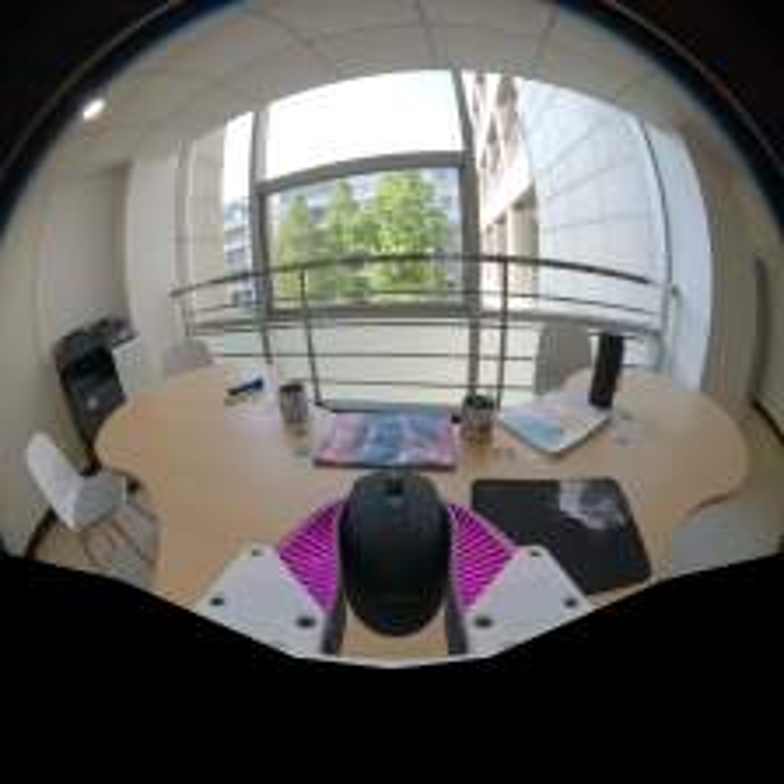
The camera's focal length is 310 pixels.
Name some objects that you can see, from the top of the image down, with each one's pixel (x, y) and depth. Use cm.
1. white chair: [565, 348]; 137.8 cm
2. black bottle: [610, 348]; 65.5 cm
3. white chair: [187, 355]; 151.2 cm
4. mug: [292, 397]; 71.0 cm
5. mug: [477, 414]; 59.4 cm
6. white magazine: [554, 421]; 65.6 cm
7. red and blue magazine: [355, 439]; 65.6 cm
8. black mouse pad: [589, 530]; 36.7 cm

